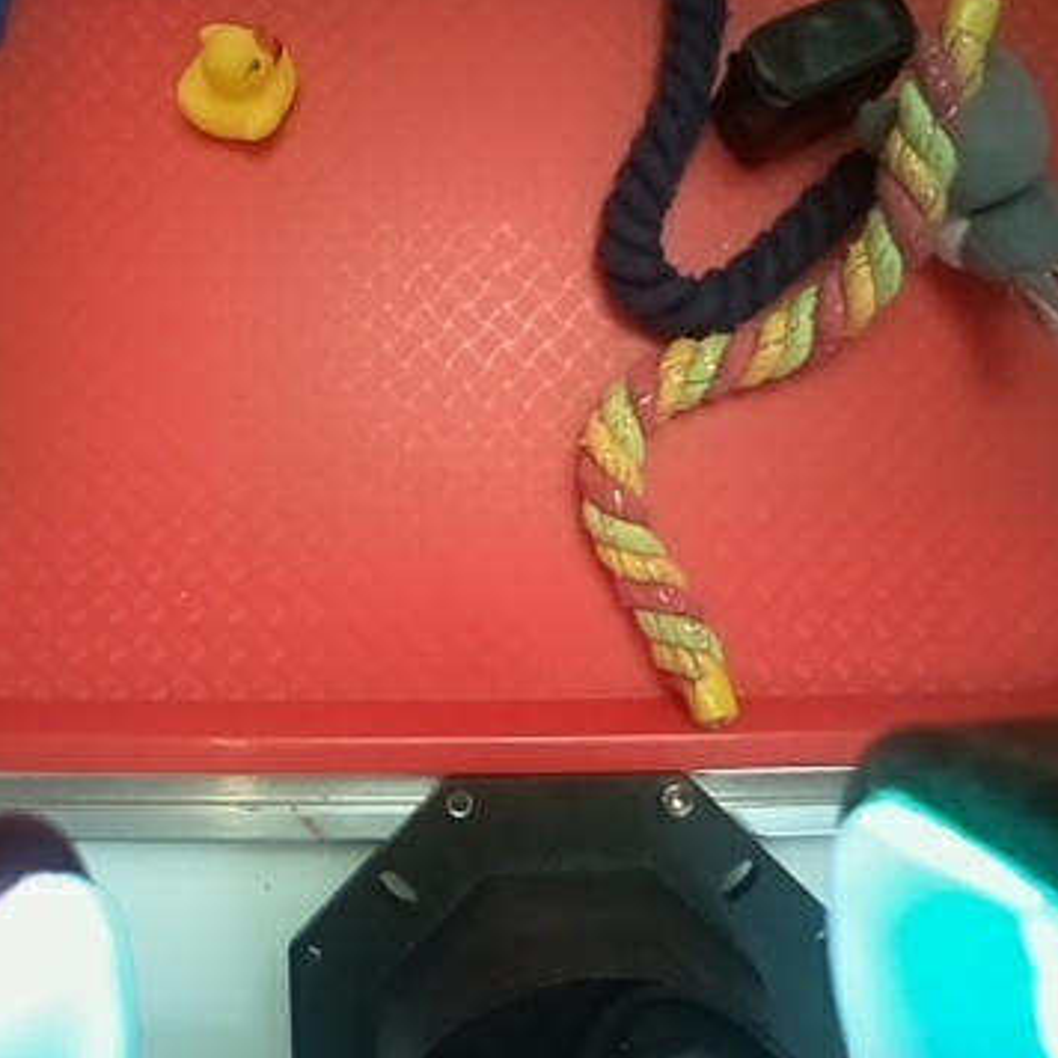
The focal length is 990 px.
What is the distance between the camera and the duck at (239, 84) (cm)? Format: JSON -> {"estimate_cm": 27.5}
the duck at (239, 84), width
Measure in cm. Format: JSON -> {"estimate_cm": 3.3}
